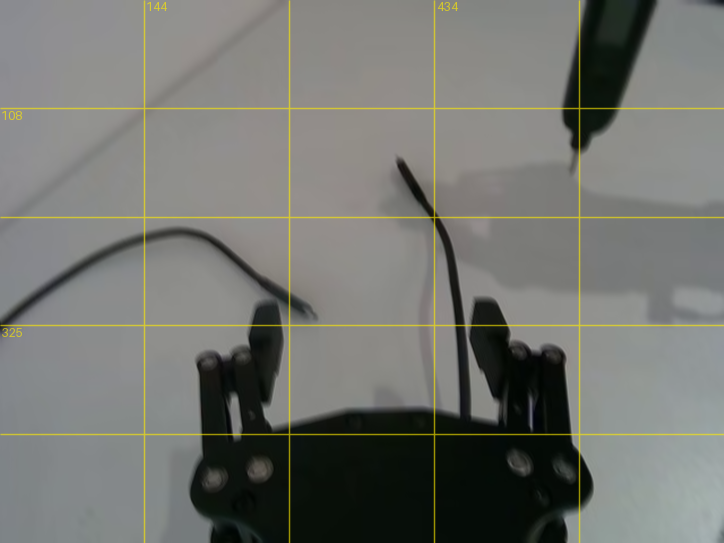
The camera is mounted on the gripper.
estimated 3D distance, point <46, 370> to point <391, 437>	26.4cm.
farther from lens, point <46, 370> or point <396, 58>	Point <396, 58>.
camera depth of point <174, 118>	41.4cm.
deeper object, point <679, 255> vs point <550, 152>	Point <550, 152>.
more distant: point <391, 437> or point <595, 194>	Point <595, 194>.
